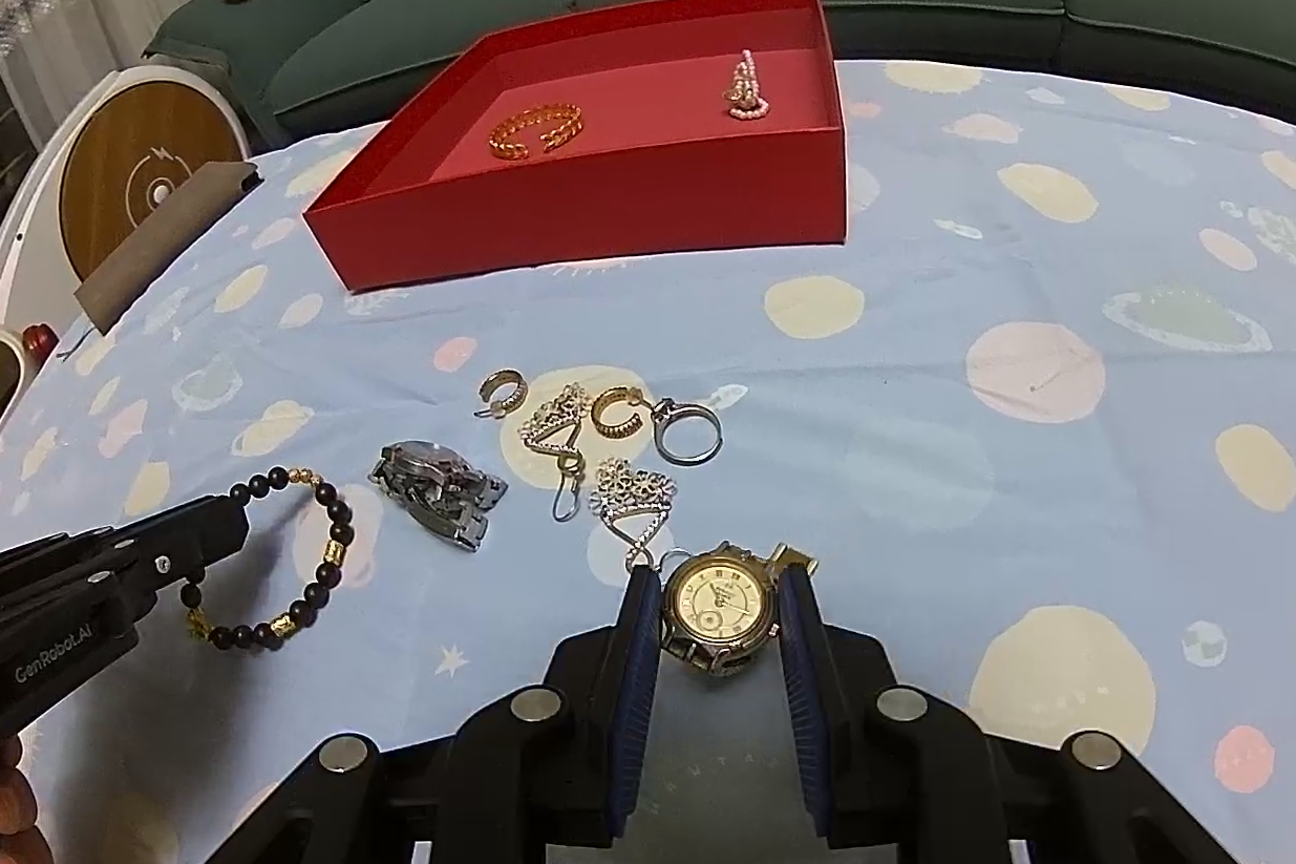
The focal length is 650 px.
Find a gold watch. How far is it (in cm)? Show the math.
Pixel: (718, 596)
Edges: (690, 664), (752, 554)
Span in pixels = √((752 - 690)² + (664 - 554)²) = 126 px
Real span ≈ 2.4 cm
Depth = focal length × real span / span in pixels = 650 × 2.4 / 126 = 12.4 cm
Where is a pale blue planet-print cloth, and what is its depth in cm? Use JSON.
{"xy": [1155, 412], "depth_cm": 17.1}
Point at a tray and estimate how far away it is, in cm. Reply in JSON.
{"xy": [660, 170], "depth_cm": 22.0}
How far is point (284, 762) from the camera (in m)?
0.14
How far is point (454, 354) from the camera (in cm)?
23.6
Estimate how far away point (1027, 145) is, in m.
0.28
